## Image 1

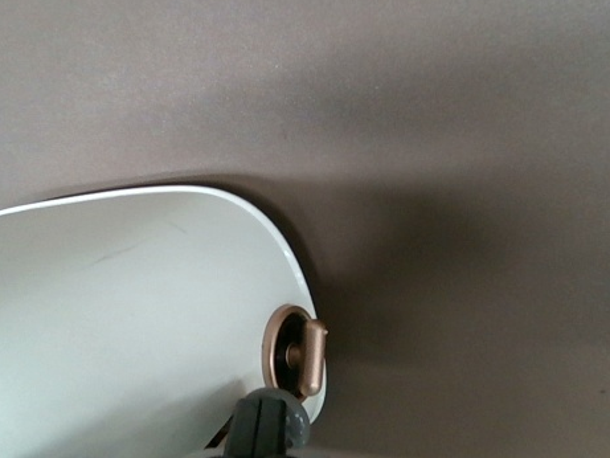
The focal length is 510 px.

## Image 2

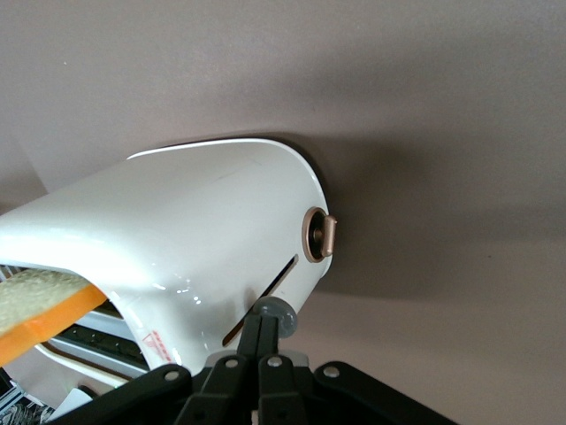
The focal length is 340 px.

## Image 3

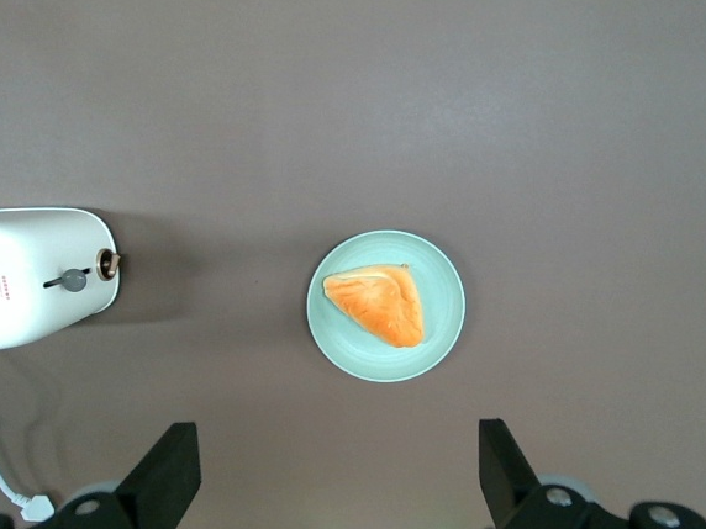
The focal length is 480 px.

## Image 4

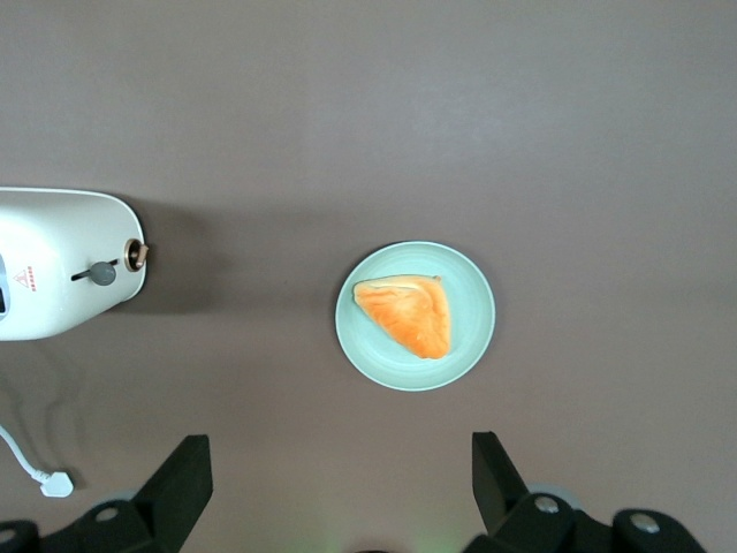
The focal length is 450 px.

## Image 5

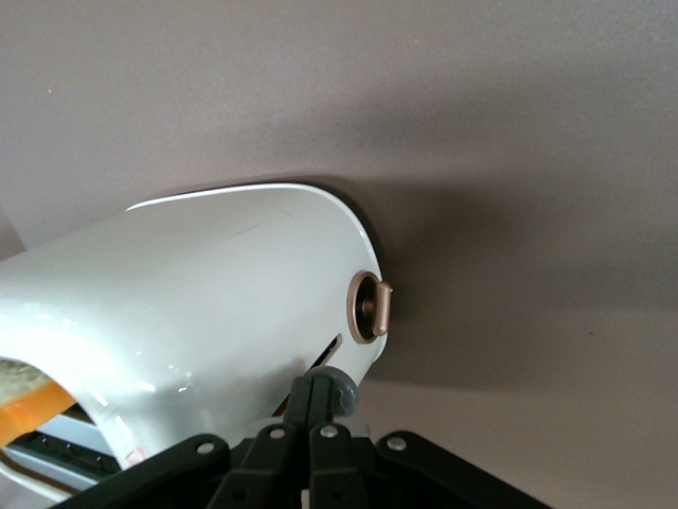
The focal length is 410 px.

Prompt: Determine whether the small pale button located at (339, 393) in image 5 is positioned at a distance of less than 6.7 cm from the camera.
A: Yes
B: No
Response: B

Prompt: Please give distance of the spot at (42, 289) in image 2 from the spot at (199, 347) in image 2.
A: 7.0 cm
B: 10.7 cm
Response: B

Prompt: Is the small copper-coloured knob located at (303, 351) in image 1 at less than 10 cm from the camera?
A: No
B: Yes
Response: A

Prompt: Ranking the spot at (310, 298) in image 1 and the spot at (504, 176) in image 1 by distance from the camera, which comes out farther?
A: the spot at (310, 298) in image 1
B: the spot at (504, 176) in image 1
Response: A

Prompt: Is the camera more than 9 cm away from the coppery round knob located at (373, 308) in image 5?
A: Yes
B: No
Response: A

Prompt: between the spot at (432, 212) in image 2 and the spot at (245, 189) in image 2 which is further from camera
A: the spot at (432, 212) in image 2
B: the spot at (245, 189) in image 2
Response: A

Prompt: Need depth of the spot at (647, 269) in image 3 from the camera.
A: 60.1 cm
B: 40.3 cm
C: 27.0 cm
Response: A

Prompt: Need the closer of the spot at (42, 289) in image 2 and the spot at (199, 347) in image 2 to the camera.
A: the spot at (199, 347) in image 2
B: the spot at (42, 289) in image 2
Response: A

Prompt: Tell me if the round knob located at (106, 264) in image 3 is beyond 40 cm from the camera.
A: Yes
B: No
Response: A

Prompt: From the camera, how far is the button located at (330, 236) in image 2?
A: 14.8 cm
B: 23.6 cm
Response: B

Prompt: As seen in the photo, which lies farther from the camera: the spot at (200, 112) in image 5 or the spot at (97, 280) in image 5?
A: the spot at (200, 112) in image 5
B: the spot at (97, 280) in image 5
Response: A

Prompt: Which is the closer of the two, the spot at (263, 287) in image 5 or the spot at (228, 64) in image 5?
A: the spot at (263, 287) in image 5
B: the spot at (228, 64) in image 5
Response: A

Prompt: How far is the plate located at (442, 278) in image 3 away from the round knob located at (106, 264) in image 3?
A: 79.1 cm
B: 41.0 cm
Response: B

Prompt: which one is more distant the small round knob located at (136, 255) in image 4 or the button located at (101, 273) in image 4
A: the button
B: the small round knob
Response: B

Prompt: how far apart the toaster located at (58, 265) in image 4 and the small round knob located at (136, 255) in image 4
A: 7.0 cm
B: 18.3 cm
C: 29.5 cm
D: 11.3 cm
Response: D

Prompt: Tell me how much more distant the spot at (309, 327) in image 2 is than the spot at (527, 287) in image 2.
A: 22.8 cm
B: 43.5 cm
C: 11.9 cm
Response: C

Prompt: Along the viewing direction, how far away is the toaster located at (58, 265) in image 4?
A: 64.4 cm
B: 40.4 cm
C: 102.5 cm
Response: B

